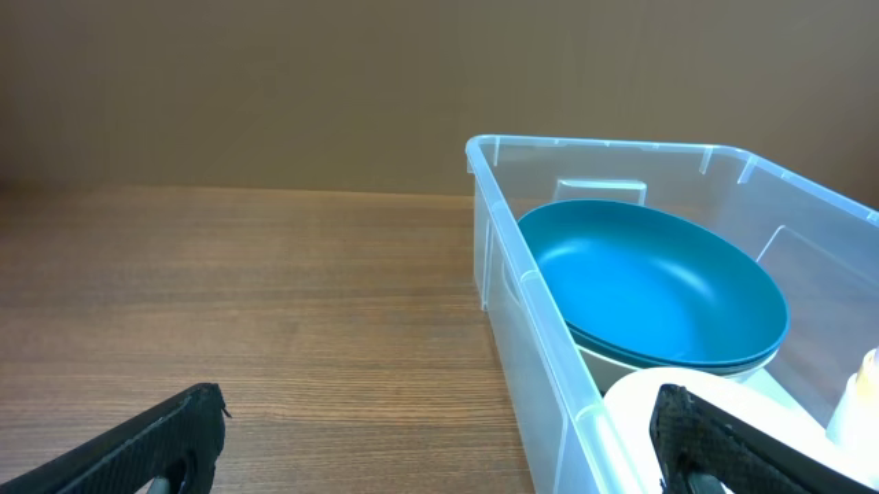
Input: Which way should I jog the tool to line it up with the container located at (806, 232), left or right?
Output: Right.
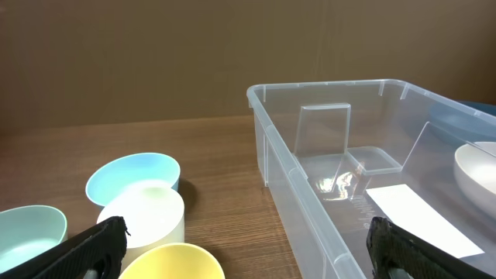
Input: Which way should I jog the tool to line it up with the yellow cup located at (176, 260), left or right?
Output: Left.
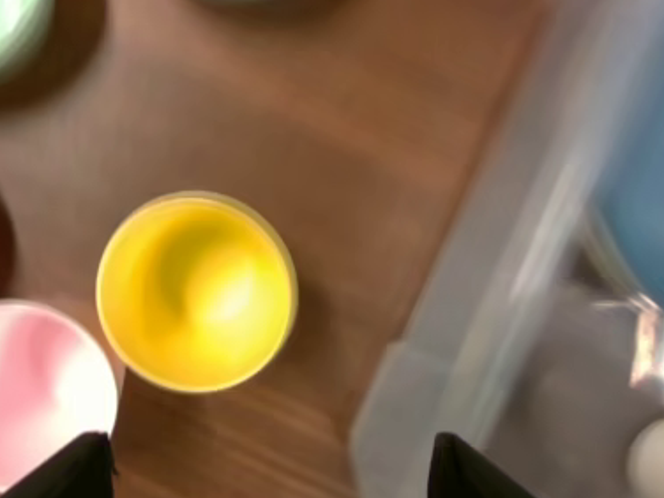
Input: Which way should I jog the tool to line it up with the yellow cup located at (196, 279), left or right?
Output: Left.
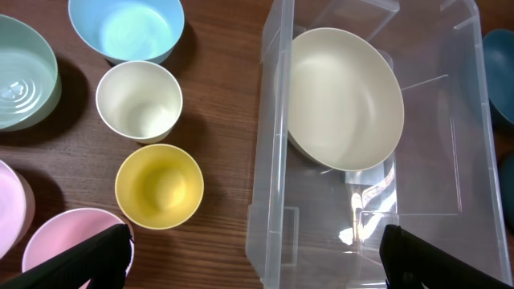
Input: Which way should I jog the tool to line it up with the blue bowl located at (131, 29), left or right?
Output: Left.
